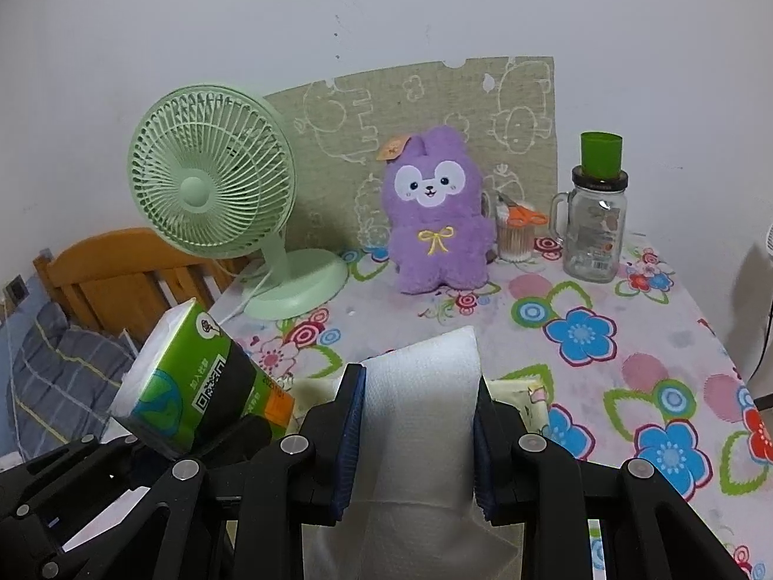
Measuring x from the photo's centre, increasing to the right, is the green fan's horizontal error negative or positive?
negative
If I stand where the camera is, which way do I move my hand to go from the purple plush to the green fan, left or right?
left
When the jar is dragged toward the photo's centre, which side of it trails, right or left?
right
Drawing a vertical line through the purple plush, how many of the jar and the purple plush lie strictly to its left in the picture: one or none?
none
